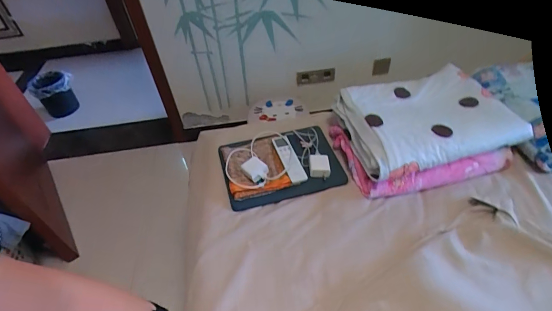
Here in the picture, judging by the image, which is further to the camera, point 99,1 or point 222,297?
point 99,1

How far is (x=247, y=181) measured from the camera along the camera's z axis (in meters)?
0.93

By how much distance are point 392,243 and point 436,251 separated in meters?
0.09

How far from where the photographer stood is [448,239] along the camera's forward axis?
0.76 metres

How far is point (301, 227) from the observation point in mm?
832

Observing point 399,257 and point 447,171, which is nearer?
point 399,257

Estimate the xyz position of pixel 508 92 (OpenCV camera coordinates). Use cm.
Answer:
(69.7, -18.8, 100.0)

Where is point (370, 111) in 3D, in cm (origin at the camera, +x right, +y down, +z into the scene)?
(26.7, -12.5, 94.7)

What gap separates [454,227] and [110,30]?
266.3 centimetres

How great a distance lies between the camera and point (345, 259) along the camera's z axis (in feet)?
2.47

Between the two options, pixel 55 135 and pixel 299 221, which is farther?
pixel 55 135

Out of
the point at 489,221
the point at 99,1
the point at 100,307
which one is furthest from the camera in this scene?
the point at 99,1

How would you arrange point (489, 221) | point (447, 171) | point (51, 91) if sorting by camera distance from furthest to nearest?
point (51, 91)
point (447, 171)
point (489, 221)

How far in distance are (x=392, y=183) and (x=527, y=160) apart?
0.39 m

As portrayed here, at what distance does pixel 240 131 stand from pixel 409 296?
79.0 centimetres

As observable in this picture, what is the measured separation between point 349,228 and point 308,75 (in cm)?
101.0

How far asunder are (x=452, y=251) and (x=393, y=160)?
240 mm

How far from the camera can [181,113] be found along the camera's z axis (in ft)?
6.03

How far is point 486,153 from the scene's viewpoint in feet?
2.82

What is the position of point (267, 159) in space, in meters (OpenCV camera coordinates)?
(-0.025, 0.012, 0.985)

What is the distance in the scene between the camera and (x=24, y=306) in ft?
0.93

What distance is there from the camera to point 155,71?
1637 mm

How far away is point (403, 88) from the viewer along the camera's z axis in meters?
1.01
